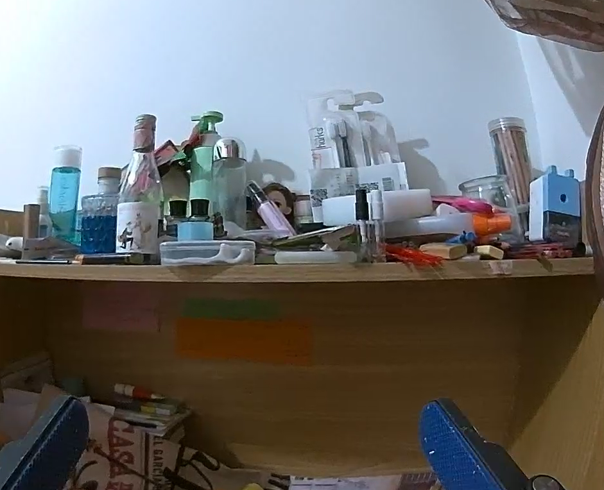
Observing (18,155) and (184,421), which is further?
(18,155)

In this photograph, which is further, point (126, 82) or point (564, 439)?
point (126, 82)

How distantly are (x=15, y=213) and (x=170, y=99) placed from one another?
0.317m

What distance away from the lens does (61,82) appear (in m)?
0.627

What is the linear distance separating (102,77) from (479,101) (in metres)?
0.641

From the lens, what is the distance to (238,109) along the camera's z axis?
587mm

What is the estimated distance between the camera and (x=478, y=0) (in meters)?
0.553

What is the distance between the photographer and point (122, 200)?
0.398 metres

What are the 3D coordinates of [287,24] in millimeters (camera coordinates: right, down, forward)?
(-14, -368, 587)

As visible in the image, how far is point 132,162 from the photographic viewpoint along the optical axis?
411mm

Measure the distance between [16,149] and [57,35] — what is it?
0.263 metres

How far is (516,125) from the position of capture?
1.493 ft

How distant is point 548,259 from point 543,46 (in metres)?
0.379

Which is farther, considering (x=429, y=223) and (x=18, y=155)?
(x=18, y=155)

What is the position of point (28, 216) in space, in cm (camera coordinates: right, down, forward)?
(-33.9, -4.6, 41.3)

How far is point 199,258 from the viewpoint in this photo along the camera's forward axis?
339 mm

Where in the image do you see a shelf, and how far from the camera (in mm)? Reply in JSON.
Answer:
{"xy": [283, 269], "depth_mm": 336}

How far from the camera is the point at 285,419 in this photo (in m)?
0.543
